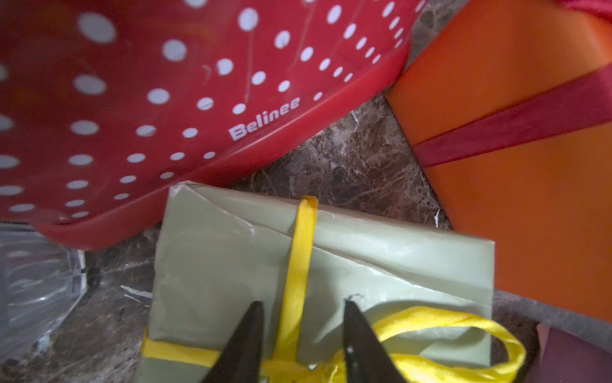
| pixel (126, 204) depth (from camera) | 117 mm |
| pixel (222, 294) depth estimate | 93 mm |
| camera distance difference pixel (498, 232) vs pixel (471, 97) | 22 mm |
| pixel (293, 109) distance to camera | 126 mm |
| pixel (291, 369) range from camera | 89 mm |
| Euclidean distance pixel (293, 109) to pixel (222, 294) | 97 mm |
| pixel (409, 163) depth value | 188 mm |
